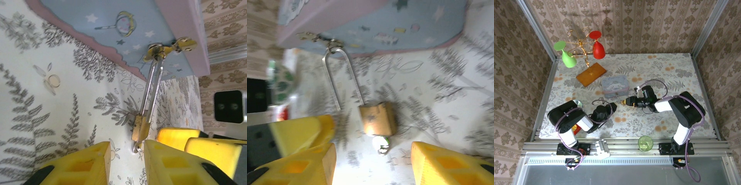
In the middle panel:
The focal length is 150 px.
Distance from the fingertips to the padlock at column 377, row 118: 3cm.
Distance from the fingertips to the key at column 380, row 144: 4cm.
